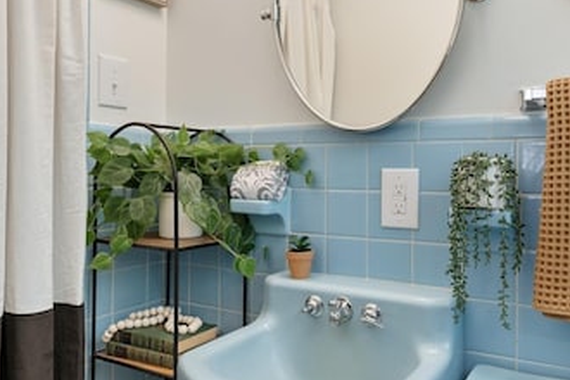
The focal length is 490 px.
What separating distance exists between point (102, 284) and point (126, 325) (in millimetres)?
132

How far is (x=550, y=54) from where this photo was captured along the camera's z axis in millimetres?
885

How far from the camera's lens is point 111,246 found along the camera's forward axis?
1096 millimetres

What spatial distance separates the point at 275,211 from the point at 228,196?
0.15 metres

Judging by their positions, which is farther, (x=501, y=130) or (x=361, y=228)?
(x=361, y=228)

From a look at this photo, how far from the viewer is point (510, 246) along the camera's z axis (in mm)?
913

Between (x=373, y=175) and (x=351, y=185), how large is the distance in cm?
6

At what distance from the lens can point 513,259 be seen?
0.91 metres

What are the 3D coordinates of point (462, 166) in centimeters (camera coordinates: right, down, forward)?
(34, -4, 90)

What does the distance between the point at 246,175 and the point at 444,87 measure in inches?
19.1

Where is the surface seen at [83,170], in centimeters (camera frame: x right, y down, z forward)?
(-40, -4, 108)

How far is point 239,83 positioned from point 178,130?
0.20m

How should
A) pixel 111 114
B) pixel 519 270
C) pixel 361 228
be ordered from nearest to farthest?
pixel 519 270, pixel 361 228, pixel 111 114

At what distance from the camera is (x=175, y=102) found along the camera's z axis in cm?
145

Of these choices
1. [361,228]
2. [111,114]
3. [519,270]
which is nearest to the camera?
[519,270]

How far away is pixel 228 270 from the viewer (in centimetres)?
132

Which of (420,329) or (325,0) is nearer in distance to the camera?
(420,329)

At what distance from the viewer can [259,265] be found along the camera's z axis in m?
1.26

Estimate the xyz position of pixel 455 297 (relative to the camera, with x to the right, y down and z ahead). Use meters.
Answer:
(0.34, 0.21, 0.93)

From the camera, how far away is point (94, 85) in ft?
4.19

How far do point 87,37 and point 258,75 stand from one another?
39 cm

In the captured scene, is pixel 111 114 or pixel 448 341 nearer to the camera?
pixel 448 341

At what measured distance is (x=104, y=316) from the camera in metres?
1.29
